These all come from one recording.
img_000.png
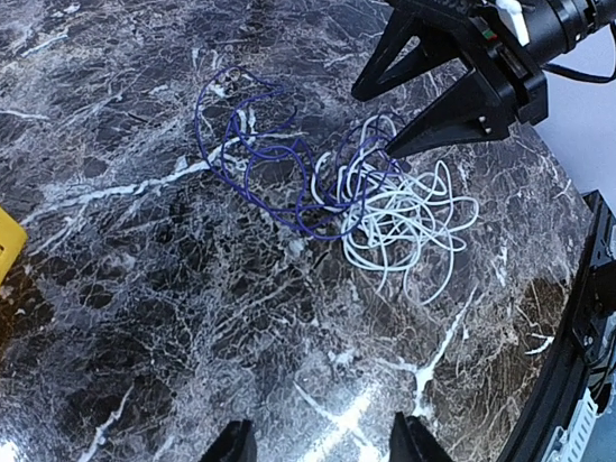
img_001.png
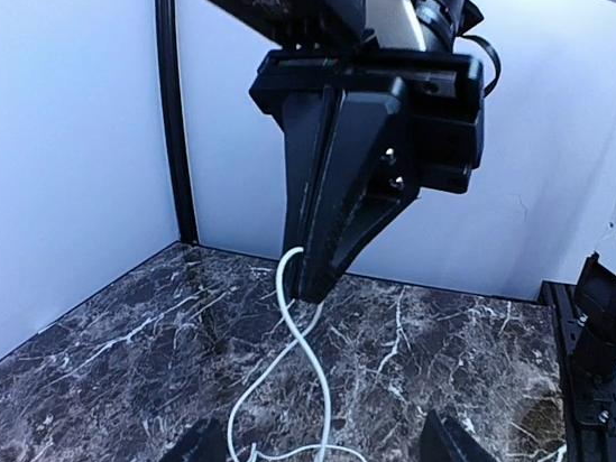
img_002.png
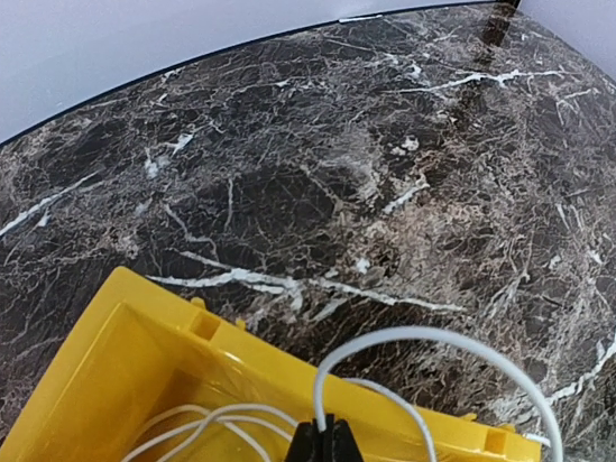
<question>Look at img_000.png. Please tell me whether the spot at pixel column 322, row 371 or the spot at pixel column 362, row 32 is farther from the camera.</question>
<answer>spot at pixel column 362, row 32</answer>
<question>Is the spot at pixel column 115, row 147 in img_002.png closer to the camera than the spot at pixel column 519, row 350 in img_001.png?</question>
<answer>Yes.</answer>
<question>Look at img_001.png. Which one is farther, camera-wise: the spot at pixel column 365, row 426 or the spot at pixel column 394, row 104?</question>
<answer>spot at pixel column 365, row 426</answer>
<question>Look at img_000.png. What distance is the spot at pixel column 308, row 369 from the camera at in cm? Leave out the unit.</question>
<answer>23.0</answer>
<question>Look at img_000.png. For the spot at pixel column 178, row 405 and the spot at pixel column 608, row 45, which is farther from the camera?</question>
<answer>spot at pixel column 608, row 45</answer>
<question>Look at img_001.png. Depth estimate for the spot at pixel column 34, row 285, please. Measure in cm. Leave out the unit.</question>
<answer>50.5</answer>
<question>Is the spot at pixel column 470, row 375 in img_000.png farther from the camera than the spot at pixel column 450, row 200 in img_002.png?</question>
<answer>Yes.</answer>
